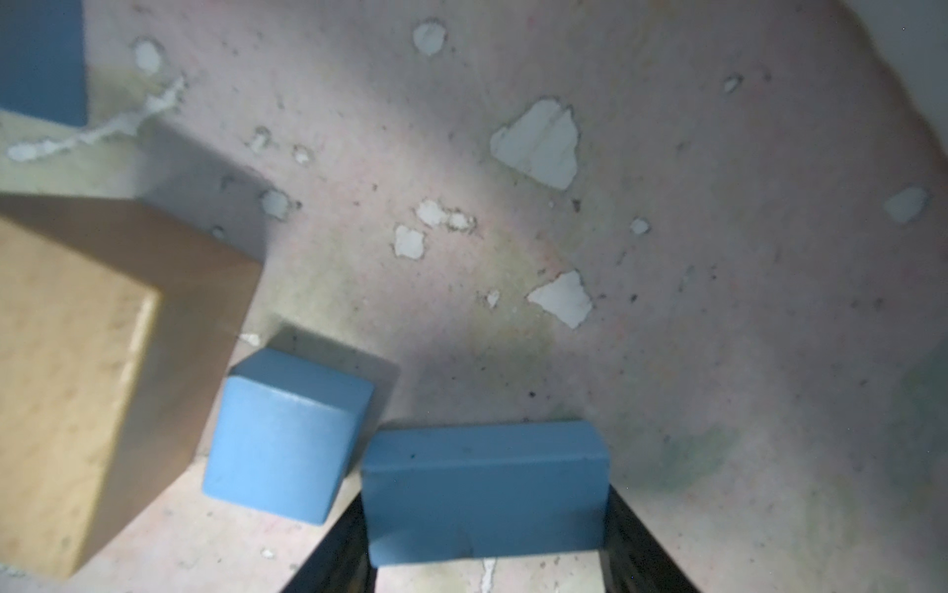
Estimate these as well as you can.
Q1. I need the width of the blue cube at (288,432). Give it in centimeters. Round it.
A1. about 3 cm

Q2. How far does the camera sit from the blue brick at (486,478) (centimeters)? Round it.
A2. about 8 cm

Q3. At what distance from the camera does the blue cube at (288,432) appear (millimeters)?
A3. about 75 mm

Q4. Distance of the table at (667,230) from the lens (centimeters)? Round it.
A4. about 9 cm

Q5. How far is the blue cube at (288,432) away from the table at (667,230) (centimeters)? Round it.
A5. about 10 cm

